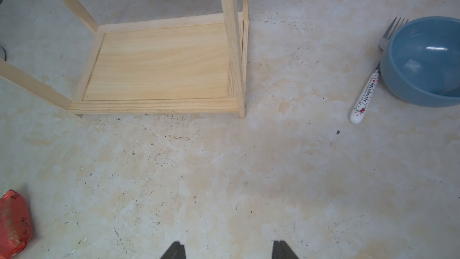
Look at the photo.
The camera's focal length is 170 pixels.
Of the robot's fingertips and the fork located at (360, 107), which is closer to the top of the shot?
The fork located at (360, 107) is closer to the top edge than the robot's fingertips.
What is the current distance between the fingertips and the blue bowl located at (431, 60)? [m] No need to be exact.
I estimate 0.36 meters.
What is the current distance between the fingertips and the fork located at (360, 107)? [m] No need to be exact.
I estimate 0.25 meters.
